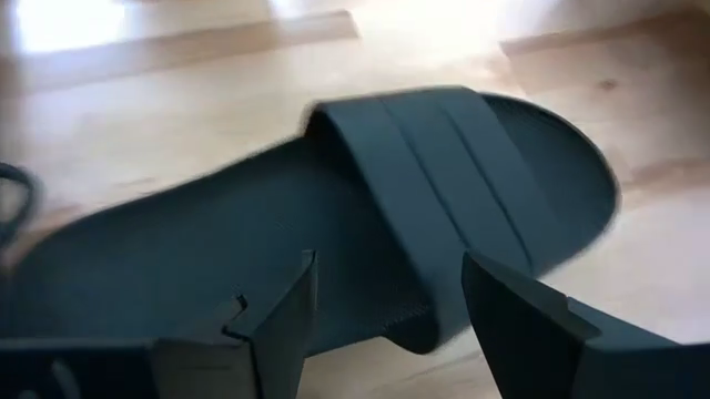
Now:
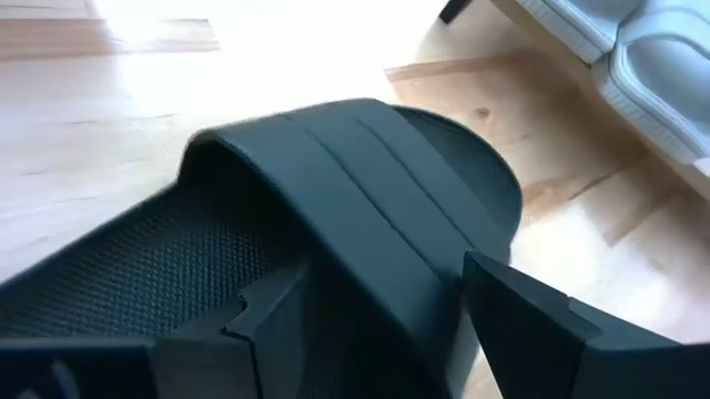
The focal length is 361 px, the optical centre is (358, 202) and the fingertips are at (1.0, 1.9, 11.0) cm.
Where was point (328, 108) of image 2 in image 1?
[419, 95]
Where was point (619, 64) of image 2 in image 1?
out of view
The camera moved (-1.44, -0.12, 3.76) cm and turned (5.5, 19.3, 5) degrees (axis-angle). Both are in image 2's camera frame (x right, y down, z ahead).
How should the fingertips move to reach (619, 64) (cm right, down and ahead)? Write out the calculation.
In image 1: out of view, so can't triangulate
Depth ~ 22.5 cm
Right of the camera ~ 16.5 cm
Down from the camera ~ -8.7 cm
From the fingertips = (right, down, depth) - fingertips = (16.5, -8.7, 22.5) - (1.0, 1.9, 11.0) = (15.5, -10.6, 11.5) cm
If I closed now, would that point be between the fingertips? no
